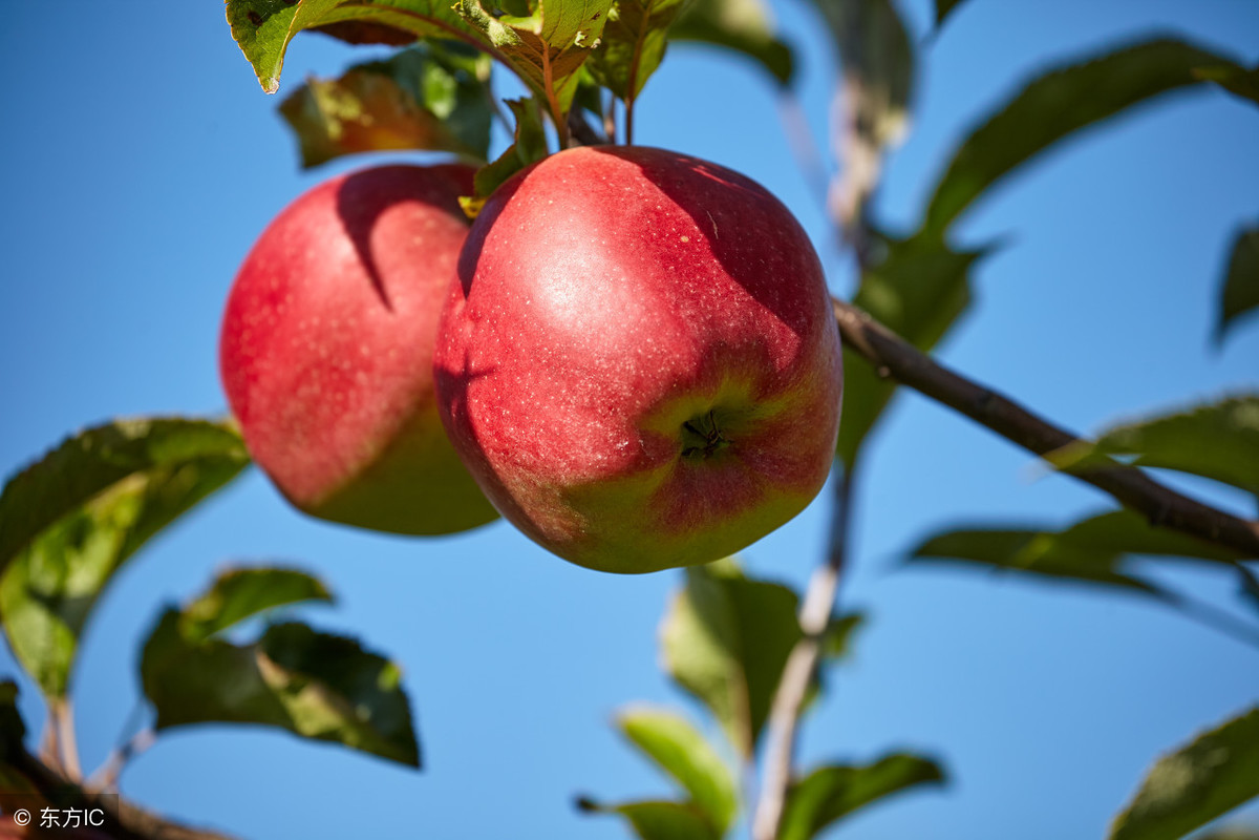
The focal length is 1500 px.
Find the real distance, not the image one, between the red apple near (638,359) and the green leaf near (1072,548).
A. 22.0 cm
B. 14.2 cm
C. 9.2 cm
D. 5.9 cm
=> B
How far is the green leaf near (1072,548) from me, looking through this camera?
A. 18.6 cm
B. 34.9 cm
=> B
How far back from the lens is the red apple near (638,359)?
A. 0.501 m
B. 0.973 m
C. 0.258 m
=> C
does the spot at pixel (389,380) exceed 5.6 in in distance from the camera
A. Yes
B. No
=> A
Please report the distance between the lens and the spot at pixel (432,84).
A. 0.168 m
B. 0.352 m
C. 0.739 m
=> B
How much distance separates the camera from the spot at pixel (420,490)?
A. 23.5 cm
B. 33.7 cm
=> B
